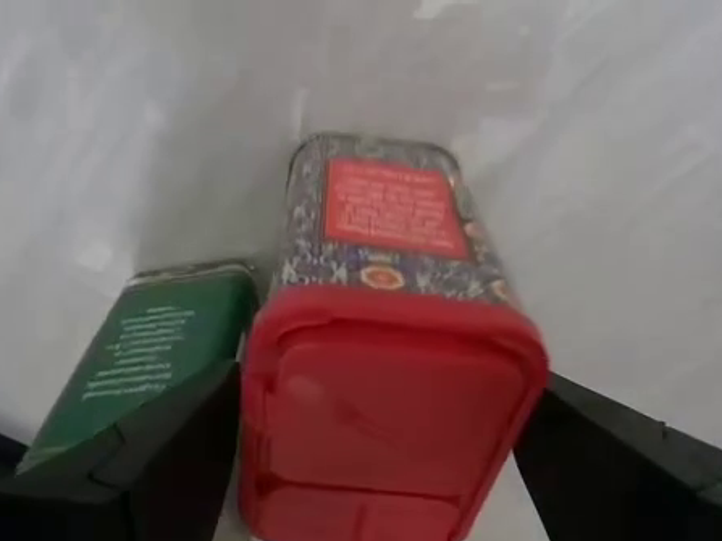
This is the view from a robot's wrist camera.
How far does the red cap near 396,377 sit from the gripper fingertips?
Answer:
30 mm
